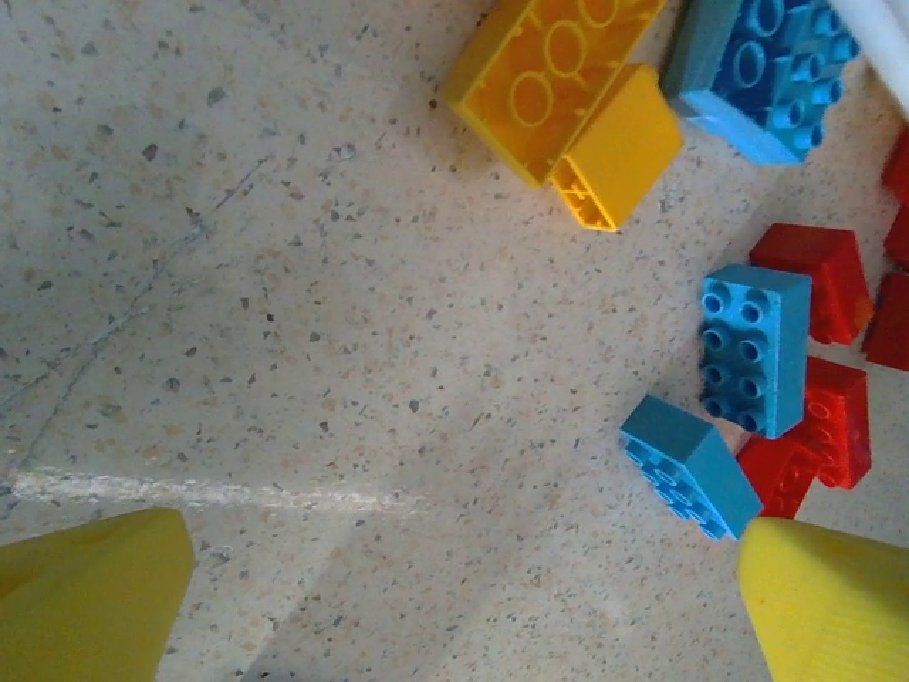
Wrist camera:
If the yellow lego located at <541, 63> stays put and the blue lego located at <679, 451> is nudged sideways toward it, is the blue lego located at <679, 451> nudged right or left? left
After swapping the yellow lego located at <541, 63> with the blue lego located at <679, 451>, is the blue lego located at <679, 451> on the right or left side of the yellow lego located at <541, 63>, as seen by the camera? left
